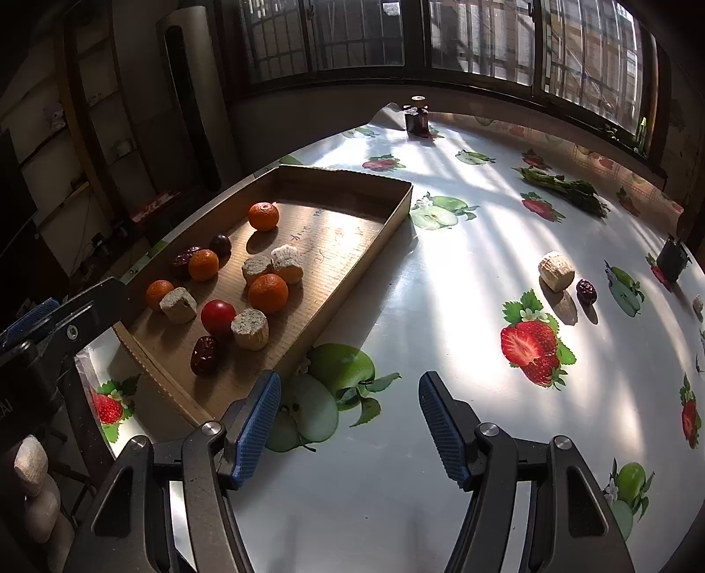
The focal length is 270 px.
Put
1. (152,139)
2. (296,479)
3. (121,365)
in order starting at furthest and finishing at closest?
1. (152,139)
2. (121,365)
3. (296,479)

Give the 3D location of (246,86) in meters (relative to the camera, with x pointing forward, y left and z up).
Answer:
(1.429, 0.761, 1.640)

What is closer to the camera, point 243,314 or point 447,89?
point 243,314

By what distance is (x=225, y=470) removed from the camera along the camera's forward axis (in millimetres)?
60

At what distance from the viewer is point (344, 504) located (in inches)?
4.87

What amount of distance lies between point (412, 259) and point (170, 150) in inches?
77.25

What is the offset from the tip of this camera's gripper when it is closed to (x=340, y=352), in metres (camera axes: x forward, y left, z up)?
(0.062, 0.006, 0.002)

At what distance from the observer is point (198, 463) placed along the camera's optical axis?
5.7 cm

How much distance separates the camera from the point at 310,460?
0.469 feet

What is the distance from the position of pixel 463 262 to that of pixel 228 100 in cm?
210.3

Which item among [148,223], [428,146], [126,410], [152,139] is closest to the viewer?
[126,410]

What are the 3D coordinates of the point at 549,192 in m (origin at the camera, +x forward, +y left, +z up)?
(0.340, -0.346, 0.192)

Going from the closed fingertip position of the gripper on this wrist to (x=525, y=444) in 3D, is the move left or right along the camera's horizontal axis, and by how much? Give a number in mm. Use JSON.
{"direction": "right", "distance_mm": 58}

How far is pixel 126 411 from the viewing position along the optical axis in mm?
157

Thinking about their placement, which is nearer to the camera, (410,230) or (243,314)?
(243,314)

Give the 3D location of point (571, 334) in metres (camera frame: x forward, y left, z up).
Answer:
(0.175, -0.195, -0.026)

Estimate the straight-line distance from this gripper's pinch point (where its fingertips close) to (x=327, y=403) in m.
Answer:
0.05

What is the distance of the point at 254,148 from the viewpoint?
1.71 m

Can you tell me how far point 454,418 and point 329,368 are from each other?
0.11 meters

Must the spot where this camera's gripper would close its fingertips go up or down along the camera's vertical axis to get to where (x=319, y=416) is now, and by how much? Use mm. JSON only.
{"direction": "down", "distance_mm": 35}

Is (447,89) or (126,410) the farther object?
(447,89)

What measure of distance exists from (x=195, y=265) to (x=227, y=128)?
6.069 feet

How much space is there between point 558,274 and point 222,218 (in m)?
0.37

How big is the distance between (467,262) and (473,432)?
0.20 metres

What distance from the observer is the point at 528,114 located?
76.0 centimetres

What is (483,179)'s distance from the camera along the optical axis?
0.36 m

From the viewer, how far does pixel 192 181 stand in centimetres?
159.0
